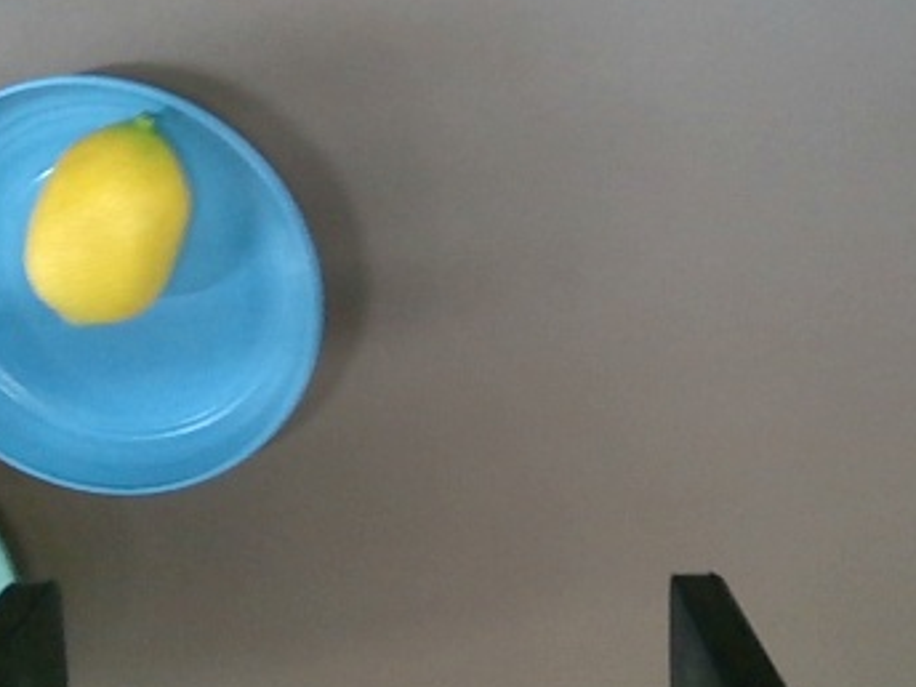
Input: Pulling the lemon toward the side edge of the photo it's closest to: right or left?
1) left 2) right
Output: 1
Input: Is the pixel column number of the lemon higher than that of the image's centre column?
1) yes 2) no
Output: 2
